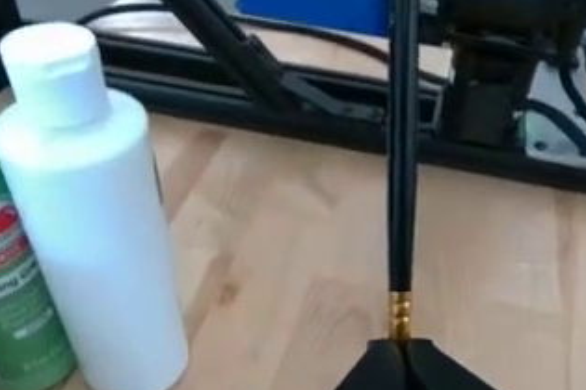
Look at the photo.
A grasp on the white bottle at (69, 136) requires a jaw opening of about 4.7 cm.
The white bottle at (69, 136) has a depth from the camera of 18.7 cm.
